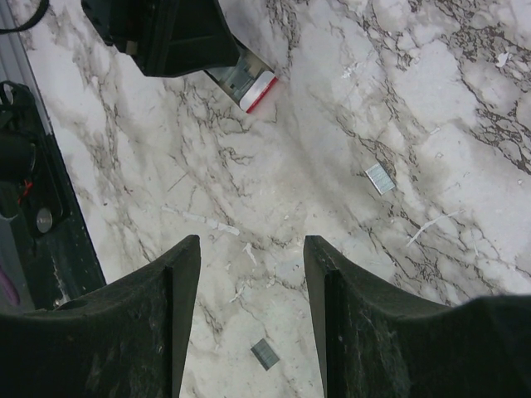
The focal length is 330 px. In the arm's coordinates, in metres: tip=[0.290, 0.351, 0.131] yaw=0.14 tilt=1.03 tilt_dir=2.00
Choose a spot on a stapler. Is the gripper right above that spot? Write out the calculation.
Stapler: at (251, 84)
Spot straight below the gripper: (319, 234)
Gap right in the picture ≈ -0.053 m
Gap up in the picture ≈ 0.126 m
Picture right, in the arm's axes = (cos(yaw), sin(yaw)) = (cos(0.14), sin(0.14)) = (0.990, 0.140)
Picture up, in the arm's axes = (-sin(yaw), cos(yaw)) = (-0.140, 0.990)
Move = gap right × picture right + gap up × picture up = -0.053 × (0.990, 0.140) + 0.126 × (-0.140, 0.990) = (-0.070, 0.117) m
New position = tip + move = (0.290, 0.351) + (-0.070, 0.117) = (0.220, 0.468) m
Length of the move = √((-0.070)² + 0.117²) = 0.136 m
Lined up (within 0.02 m)? 0.136 ≥ 0.02, so no
